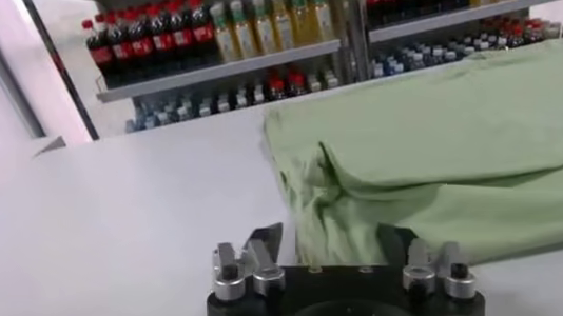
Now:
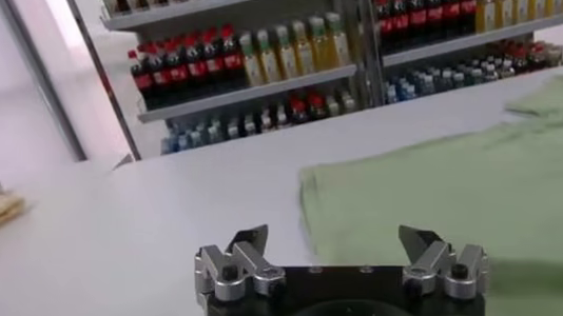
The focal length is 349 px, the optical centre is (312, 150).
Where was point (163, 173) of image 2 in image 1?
[90, 164]
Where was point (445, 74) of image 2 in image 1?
[436, 52]
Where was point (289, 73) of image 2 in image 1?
[266, 48]
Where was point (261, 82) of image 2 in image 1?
[236, 58]
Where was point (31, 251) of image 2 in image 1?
out of view
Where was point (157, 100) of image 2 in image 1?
[118, 77]
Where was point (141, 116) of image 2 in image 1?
[101, 95]
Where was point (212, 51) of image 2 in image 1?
[179, 22]
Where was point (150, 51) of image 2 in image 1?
[109, 21]
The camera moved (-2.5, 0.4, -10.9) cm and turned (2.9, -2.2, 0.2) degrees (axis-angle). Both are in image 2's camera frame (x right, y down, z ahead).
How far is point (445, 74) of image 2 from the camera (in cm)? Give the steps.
Same point in image 1: (436, 52)
Lens distortion: small
Corrected for the turn = (436, 52) rotated by (-2.9, 2.2, -0.2) degrees = (449, 69)
Shift in y = 69 - 74 = -5 px, too small to triangulate
Depth ≈ 144.3 cm
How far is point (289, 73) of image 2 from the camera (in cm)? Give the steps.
Same point in image 1: (266, 48)
Lens distortion: small
Corrected for the turn = (266, 48) rotated by (-2.9, 2.2, -0.2) degrees = (280, 67)
Shift in x = 280 - 289 = -9 px, too small to triangulate
Depth ≈ 137.6 cm
